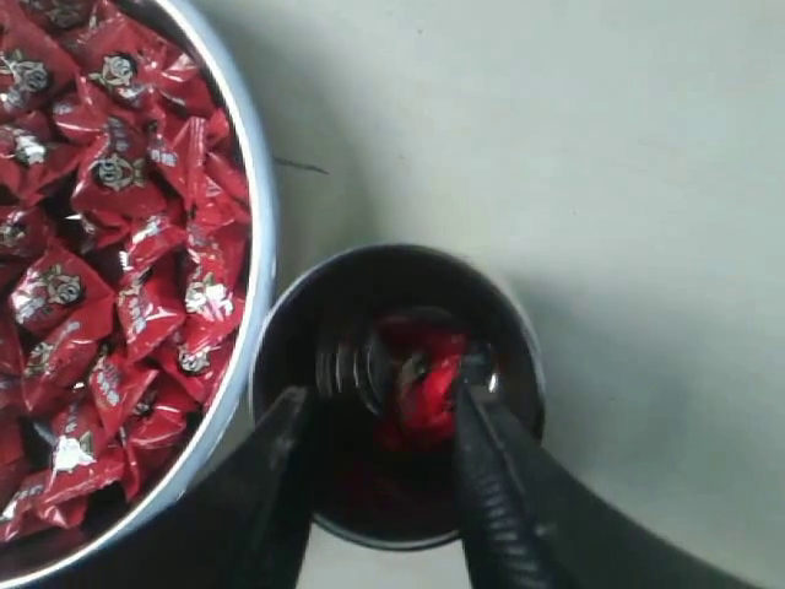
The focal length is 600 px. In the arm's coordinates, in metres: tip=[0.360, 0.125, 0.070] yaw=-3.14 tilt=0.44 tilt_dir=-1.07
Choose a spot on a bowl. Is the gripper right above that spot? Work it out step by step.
Bowl: at (33, 558)
Going straight down, the gripper lands at: (425, 389)
Offset right in the picture ≈ -0.126 m
Offset up in the picture ≈ -0.061 m
Picture right, in the arm's axes = (cos(yaw), sin(yaw)) = (cos(-3.14), sin(-3.14)) = (-1.000, -0.002)
Picture up, in the arm's axes = (-sin(yaw), cos(yaw)) = (0.002, -1.000)
Move = offset right × picture right + offset up × picture up = -0.126 × (-1.000, -0.002) + (-0.061) × (0.002, -1.000) = (0.126, 0.061) m
Goal = tip + move = (0.360, 0.125) + (0.126, 0.061) = (0.486, 0.186) m
Length of the move = √(0.126² + 0.061²) = 0.140 m
Lined up (within 0.02 m)? 0.140 ≥ 0.02, so no
